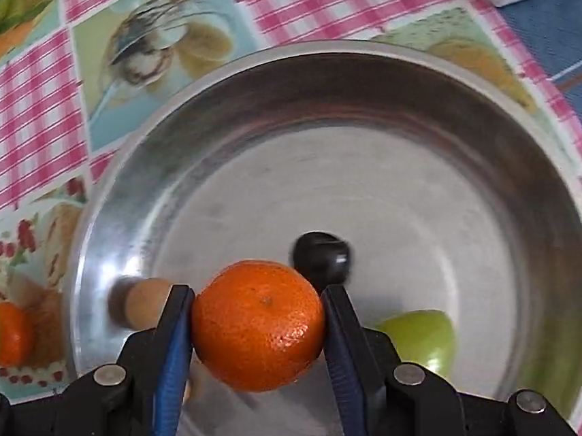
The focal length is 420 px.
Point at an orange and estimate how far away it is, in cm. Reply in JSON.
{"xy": [258, 325], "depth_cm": 10.0}
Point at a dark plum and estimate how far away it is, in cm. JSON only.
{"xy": [324, 257], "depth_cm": 16.1}
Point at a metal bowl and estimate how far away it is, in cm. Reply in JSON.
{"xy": [514, 157], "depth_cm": 15.5}
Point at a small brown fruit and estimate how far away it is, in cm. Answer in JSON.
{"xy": [146, 301], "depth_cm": 17.7}
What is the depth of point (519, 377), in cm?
14.1
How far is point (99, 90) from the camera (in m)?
0.249
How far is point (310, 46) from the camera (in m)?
0.182
